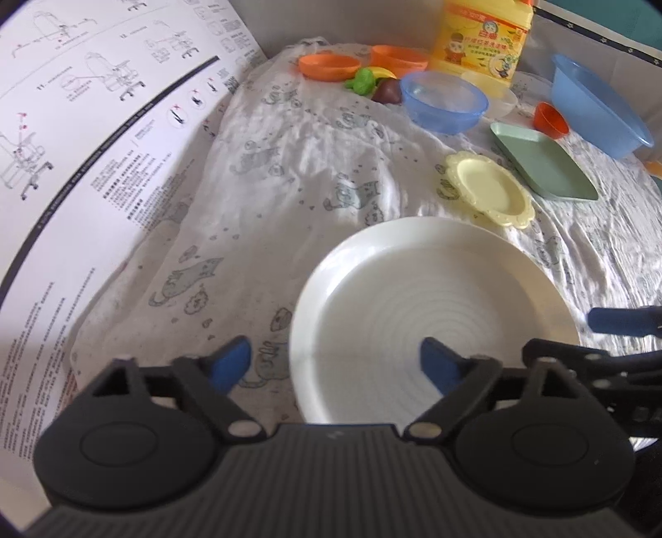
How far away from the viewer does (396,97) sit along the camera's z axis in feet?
1.123

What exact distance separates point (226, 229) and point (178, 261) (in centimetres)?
4.5

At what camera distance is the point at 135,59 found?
247mm

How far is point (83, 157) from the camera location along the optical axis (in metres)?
0.198

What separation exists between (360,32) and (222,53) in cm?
28.6

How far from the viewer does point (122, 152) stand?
0.233 metres

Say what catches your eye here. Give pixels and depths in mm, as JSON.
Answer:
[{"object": "large white plate", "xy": [430, 317], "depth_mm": 190}, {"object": "printed instruction sheet", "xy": [83, 144], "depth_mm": 197}, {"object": "wrinkled white cloth", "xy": [289, 174], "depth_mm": 260}]

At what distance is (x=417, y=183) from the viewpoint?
0.856ft

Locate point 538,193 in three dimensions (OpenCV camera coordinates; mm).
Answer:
(221, -78, 272)

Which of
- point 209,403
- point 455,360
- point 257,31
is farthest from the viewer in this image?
point 257,31

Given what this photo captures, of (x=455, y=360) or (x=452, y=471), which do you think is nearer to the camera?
(x=452, y=471)

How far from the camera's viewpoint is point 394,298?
19.5 cm

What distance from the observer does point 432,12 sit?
42.6 centimetres

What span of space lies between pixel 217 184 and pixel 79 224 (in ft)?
0.435

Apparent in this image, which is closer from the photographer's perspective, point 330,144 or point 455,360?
point 455,360

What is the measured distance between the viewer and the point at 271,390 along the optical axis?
0.517 ft

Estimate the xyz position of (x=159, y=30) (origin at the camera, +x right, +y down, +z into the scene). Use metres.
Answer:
(-0.239, -0.323, 0.277)

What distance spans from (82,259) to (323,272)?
203mm
